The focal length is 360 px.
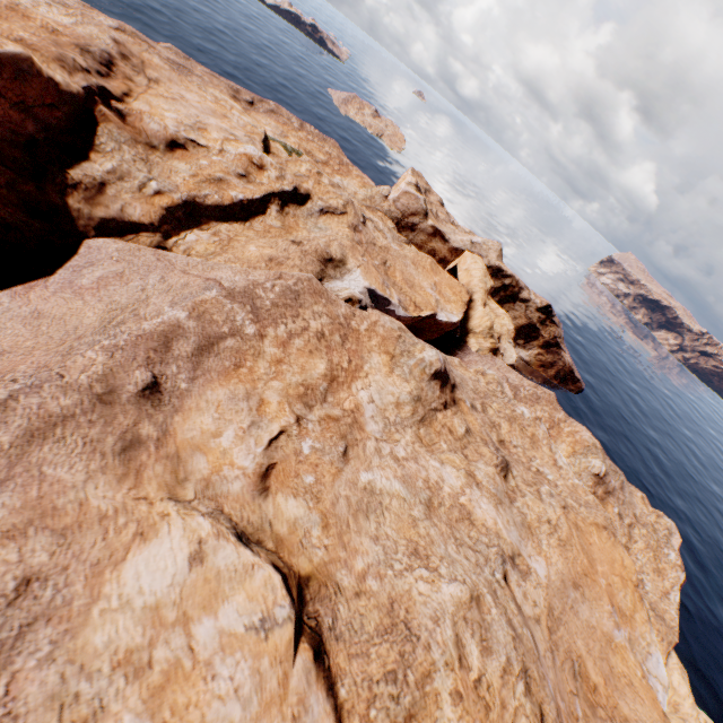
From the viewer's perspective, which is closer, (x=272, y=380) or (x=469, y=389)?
(x=272, y=380)

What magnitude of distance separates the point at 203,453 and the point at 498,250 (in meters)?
63.4

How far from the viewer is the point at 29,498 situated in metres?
11.0

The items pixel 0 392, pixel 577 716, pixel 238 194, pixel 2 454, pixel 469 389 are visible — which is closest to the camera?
pixel 2 454

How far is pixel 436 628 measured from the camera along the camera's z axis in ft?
47.0

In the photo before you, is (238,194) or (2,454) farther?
(238,194)

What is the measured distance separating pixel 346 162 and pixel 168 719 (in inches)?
2640

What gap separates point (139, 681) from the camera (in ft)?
32.5

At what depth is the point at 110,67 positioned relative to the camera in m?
28.9

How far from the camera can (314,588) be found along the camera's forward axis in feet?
48.5

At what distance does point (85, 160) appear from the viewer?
23156 millimetres

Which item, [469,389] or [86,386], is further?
[469,389]

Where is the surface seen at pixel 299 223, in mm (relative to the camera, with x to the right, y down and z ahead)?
(-6025, -13542, 35375)

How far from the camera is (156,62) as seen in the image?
1382 inches

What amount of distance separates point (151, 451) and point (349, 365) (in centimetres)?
1298

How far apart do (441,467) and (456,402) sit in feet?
25.1

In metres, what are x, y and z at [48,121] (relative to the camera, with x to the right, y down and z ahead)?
(-19.00, -14.55, 21.91)

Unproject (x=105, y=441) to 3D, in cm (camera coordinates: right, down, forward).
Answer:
(-938, 292, 1326)

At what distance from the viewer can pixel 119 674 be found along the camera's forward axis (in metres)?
9.77

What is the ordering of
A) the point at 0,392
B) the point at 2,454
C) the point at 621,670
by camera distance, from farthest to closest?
the point at 621,670 > the point at 0,392 > the point at 2,454

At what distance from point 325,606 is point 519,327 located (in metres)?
61.3

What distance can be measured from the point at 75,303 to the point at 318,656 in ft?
62.3

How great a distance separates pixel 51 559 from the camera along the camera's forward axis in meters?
10.4
